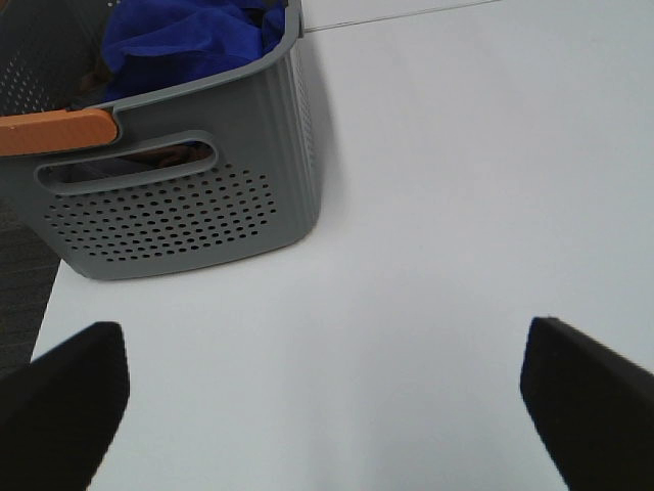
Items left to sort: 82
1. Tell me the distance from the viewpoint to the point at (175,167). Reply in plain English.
Measured from the camera, the point at (175,167) is 0.350 metres away.
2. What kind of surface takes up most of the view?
A smooth, plain white surface.
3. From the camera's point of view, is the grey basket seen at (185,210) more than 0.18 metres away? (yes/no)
yes
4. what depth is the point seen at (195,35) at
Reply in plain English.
The scene depth at the point seen at (195,35) is 0.551 metres.
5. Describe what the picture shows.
A grey plastic basket with an orange handle and blue cloth inside stands on a white surface, with two dark gripper fingers at the lower corners.
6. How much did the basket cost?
Can't tell from the photo.
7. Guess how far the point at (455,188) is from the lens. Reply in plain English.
The distance from the camera to the point at (455,188) comes out to 0.475 metres.
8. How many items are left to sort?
82 items
